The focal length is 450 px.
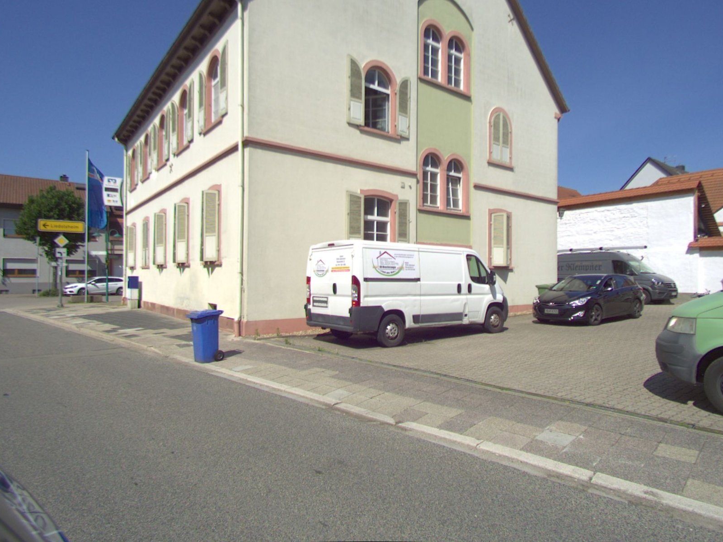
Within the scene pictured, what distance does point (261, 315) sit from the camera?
423 inches

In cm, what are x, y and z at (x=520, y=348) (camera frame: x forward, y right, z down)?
(916, 326, 154)

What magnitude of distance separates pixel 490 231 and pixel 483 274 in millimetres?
5033

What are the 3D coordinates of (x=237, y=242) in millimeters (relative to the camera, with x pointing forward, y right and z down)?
(10674, -2914, -655)

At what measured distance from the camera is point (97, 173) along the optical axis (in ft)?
87.5

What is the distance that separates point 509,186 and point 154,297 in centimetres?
1416

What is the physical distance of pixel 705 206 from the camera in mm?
21446

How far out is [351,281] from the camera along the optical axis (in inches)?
354

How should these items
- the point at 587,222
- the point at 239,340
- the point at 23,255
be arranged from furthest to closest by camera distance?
the point at 23,255 → the point at 587,222 → the point at 239,340

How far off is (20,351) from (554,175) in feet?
60.6

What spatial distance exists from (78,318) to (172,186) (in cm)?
648

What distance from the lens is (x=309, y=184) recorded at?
11548 mm

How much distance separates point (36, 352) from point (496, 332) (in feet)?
34.2

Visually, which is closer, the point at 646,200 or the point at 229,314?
the point at 229,314

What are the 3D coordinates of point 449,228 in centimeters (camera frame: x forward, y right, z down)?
(1478, 290, -136)

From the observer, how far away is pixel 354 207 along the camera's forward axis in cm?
1232

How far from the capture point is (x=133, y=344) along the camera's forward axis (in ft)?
34.1

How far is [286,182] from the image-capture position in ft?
36.7

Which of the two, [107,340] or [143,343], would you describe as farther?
[107,340]

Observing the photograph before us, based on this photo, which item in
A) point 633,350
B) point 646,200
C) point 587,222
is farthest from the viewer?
point 587,222

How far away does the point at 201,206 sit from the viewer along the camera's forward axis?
12.4m

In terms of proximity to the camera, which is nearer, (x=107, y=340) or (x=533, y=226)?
(x=107, y=340)

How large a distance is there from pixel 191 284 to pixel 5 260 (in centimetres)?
3176
